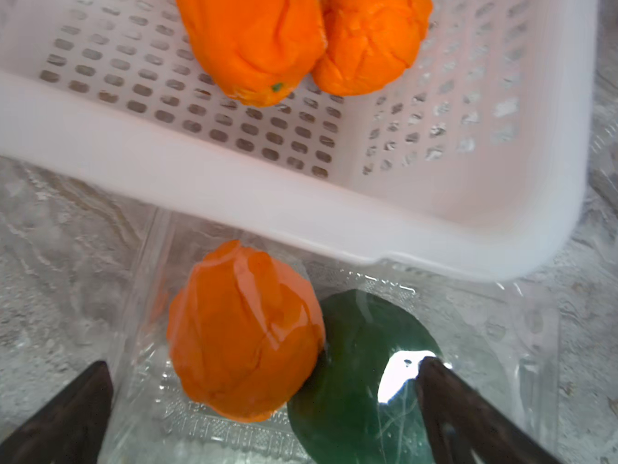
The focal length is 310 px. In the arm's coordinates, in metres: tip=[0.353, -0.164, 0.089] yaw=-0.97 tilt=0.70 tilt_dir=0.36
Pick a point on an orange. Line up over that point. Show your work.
Orange: pixel (242, 331)
Spot straight below the gripper: (260, 361)
Error right in the picture ≈ -0.006 m
Error up in the picture ≈ 0.009 m
Picture right, in the arm's axes = (cos(yaw), sin(yaw)) = (cos(-0.97), sin(-0.97)) = (0.565, -0.825)
Picture up, in the arm's axes = (-sin(yaw), cos(yaw)) = (0.825, 0.565)
Move = error right × picture right + error up × picture up = -0.006 × (0.565, -0.825) + 0.009 × (0.825, 0.565) = (0.004, 0.010) m
New position = tip + move = (0.353, -0.164) + (0.004, 0.010) = (0.357, -0.154) m
Length of the move = √(0.004² + 0.010²) = 0.011 m
Lined up already (within 0.02 m)? 0.011 < 0.02, so yes
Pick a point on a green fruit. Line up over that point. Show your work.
Green fruit: pixel (362, 380)
Spot straight below the gripper: (260, 361)
Error right in the picture ≈ 0.037 m
Error up in the picture ≈ -0.007 m
Picture right, in the arm's axes = (cos(yaw), sin(yaw)) = (cos(-0.97), sin(-0.97)) = (0.565, -0.825)
Picture up, in the arm's axes = (-sin(yaw), cos(yaw)) = (0.825, 0.565)
Move = error right × picture right + error up × picture up = 0.037 × (0.565, -0.825) + (-0.007) × (0.825, 0.565) = (0.015, -0.034) m
New position = tip + move = (0.353, -0.164) + (0.015, -0.034) = (0.368, -0.198) m
Length of the move = √(0.015² + (-0.034)²) = 0.037 m
Lined up already (within 0.02 m)? 0.037 ≥ 0.02, so no
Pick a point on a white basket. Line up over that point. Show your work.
White basket: pixel (210, 175)
Spot straight below the gripper: (260, 361)
Error right in the picture ≈ -0.019 m
Error up in the picture ≈ 0.050 m
Picture right, in the arm's axes = (cos(yaw), sin(yaw)) = (cos(-0.97), sin(-0.97)) = (0.565, -0.825)
Picture up, in the arm's axes = (-sin(yaw), cos(yaw)) = (0.825, 0.565)
Move = error right × picture right + error up × picture up = -0.019 × (0.565, -0.825) + 0.050 × (0.825, 0.565) = (0.031, 0.044) m
New position = tip + move = (0.353, -0.164) + (0.031, 0.044) = (0.384, -0.120) m
Length of the move = √(0.031² + 0.044²) = 0.054 m
Lined up already (within 0.02 m)? 0.054 ≥ 0.02, so no
